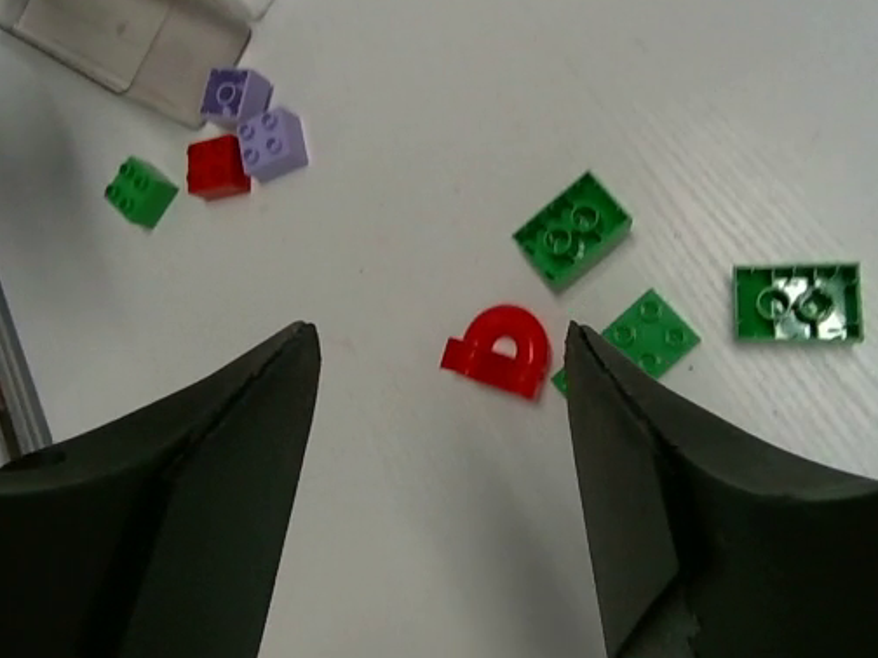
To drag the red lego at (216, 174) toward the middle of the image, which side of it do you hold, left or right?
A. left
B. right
B
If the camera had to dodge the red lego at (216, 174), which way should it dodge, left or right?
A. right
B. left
A
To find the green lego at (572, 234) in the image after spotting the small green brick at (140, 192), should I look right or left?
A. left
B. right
B
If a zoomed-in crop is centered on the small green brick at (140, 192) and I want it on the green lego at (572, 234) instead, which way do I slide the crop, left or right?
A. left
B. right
B
